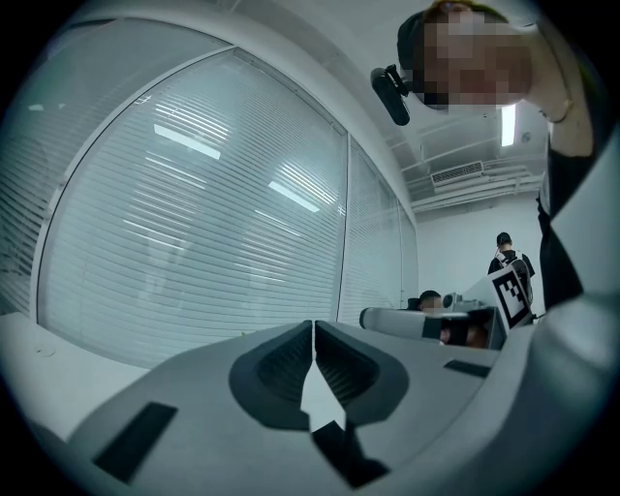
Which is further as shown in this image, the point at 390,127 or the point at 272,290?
the point at 390,127

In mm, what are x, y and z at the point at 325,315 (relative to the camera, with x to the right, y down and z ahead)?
(74, 312, 640)

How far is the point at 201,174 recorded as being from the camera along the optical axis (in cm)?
36.3

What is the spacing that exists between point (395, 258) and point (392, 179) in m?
1.046

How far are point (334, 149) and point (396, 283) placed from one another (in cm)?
126.3

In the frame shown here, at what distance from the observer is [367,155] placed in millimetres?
1182

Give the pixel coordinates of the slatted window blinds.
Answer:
[223,223]

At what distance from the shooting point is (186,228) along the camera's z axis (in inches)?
13.03

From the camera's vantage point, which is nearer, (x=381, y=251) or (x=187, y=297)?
(x=187, y=297)

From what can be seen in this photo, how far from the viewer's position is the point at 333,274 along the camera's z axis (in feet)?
2.298

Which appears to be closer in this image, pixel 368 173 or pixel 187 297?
pixel 187 297

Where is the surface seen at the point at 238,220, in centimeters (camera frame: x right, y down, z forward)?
(-22.9, -8.9, 43.8)

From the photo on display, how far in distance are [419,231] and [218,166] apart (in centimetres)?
303.3

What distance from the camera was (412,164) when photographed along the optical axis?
6.892 feet

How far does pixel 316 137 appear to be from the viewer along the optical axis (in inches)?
30.53

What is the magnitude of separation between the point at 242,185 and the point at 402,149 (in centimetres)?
267.3

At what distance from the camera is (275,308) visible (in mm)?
486

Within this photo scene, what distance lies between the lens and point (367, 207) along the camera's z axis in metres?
1.029
